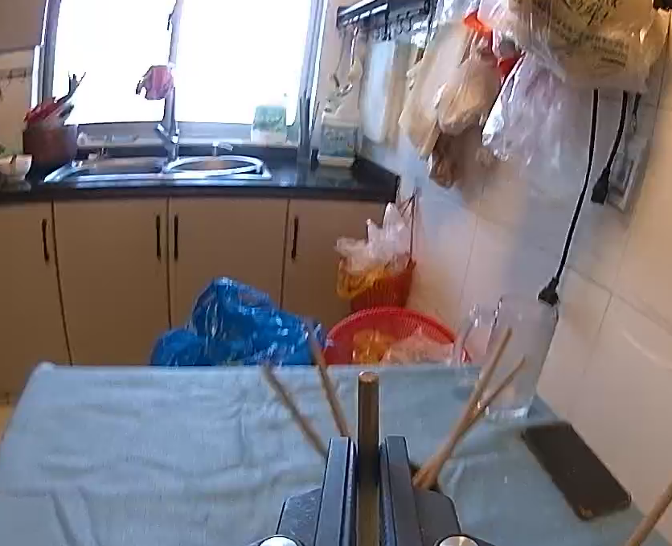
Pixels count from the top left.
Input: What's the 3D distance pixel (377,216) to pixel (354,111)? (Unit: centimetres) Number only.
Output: 51.0
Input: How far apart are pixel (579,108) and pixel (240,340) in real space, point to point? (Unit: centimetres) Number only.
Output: 75.6
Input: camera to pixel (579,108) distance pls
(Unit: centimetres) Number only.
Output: 70.9
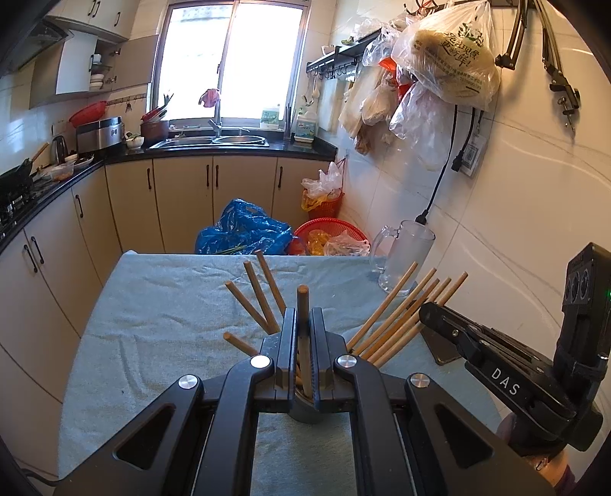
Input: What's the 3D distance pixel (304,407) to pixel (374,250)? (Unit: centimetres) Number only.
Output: 34.4
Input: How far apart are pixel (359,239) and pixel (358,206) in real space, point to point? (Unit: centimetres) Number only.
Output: 23.1
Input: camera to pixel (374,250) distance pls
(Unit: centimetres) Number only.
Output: 47.4
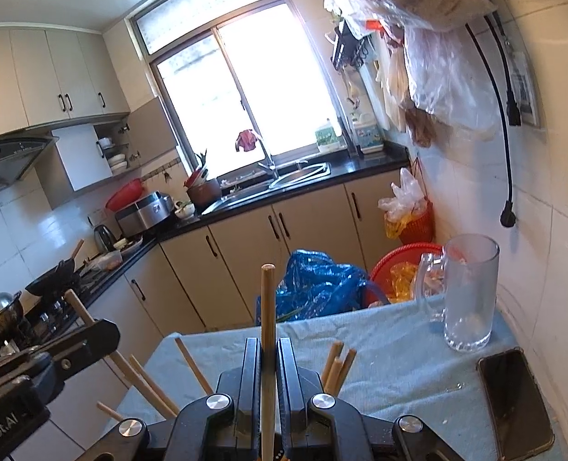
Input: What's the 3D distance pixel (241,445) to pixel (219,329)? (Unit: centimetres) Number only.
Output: 186.1
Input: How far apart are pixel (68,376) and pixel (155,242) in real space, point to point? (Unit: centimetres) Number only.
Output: 157.9
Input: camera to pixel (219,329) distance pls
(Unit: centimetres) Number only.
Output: 176.5
